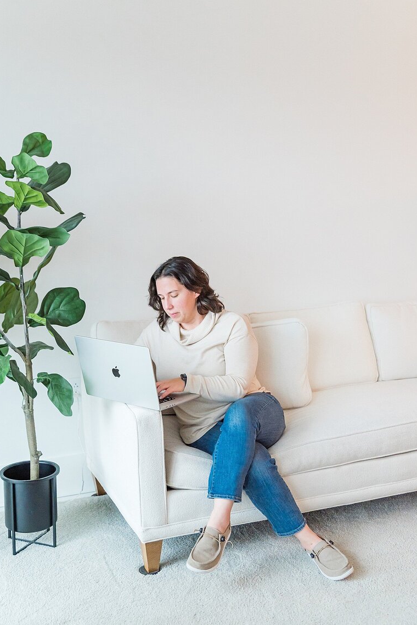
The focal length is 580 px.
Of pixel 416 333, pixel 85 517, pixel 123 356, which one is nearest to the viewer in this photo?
pixel 123 356

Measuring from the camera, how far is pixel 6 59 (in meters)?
2.36

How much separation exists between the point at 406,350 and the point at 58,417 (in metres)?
1.69

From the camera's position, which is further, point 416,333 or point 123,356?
point 416,333

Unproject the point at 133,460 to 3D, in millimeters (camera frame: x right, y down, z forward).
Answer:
(-245, 480, 1874)

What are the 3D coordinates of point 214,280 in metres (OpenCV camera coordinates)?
(0.03, -0.16, 2.81)

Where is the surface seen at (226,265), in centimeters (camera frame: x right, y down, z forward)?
(9, -23, 283)

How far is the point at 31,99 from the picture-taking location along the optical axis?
95.0 inches

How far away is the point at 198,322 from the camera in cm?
222

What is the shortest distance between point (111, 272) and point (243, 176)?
0.82 metres

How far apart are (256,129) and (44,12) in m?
1.07

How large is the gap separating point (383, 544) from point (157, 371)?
3.36 ft

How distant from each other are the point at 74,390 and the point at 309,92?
1.89m

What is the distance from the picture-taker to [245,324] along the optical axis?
2180mm

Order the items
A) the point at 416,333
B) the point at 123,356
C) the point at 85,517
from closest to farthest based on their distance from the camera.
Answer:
1. the point at 123,356
2. the point at 85,517
3. the point at 416,333

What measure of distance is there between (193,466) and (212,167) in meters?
1.48

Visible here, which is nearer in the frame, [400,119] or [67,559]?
[67,559]

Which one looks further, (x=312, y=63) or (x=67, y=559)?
(x=312, y=63)

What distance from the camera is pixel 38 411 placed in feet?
8.32

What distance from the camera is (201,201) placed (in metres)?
2.76

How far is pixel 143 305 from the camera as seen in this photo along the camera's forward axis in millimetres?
2679

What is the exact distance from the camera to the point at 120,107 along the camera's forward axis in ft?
8.44

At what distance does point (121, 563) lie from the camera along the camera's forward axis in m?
1.97
